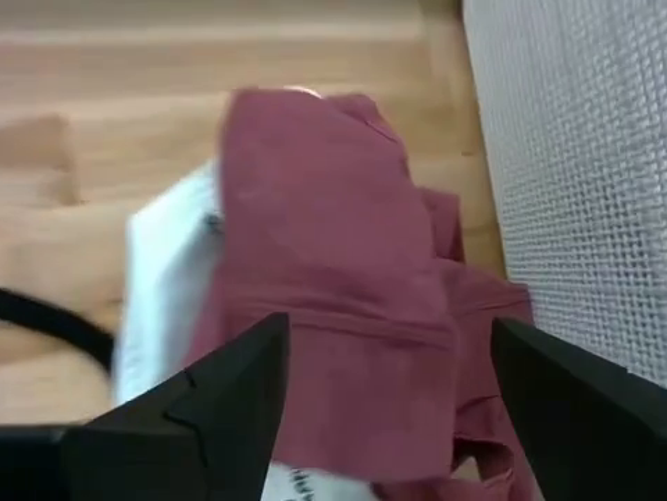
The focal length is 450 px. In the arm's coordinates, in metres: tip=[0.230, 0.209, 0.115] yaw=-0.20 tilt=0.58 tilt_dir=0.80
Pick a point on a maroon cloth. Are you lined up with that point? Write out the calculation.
Maroon cloth: at (335, 279)
Going straight down, the gripper lands at: (338, 327)
Gap right in the picture ~ 0.000 m
Gap up in the picture ~ 0.016 m
Picture right, in the arm's axes = (cos(yaw), sin(yaw)) = (cos(-0.20), sin(-0.20)) = (0.980, -0.199)
Picture up, in the arm's axes = (-sin(yaw), cos(yaw)) = (0.199, 0.980)
Move = gap right * picture right + gap up * picture up = 0.000 * (0.980, -0.199) + 0.016 * (0.199, 0.980) = (0.003, 0.016) m
Target = tip + move = (0.230, 0.209) + (0.003, 0.016) = (0.233, 0.225) m
Length of the move = sqrt(0.003**2 + 0.016**2) = 0.016 m
Lined up (within 0.02 m)? 0.016 < 0.02, so yes
